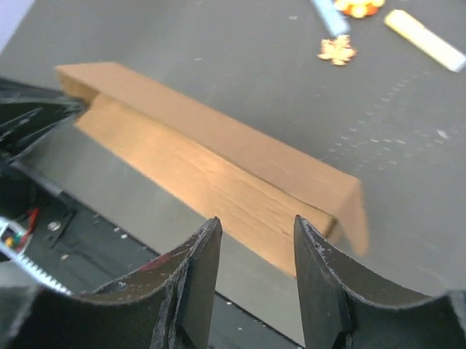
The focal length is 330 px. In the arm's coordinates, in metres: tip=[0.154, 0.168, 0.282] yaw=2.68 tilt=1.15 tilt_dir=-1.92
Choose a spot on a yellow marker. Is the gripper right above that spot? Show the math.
Yellow marker: at (398, 20)
Where the gripper would land: (287, 239)
Error right in the image ≈ 0.131 m
Error up in the image ≈ 0.302 m
Image right, in the arm's axes = (cos(yaw), sin(yaw)) = (cos(2.68), sin(2.68)) = (-0.895, 0.445)
Image up, in the arm's axes = (-sin(yaw), cos(yaw)) = (-0.445, -0.895)
Move = error right × image right + error up × image up = 0.131 × (-0.895, 0.445) + 0.302 × (-0.445, -0.895) = (-0.252, -0.212) m
New position = tip + move = (0.154, 0.168) + (-0.252, -0.212) = (-0.098, -0.044) m
Length of the move = √((-0.252)² + (-0.212)²) = 0.329 m
Lined up (within 0.02 m)? 0.329 ≥ 0.02, so no
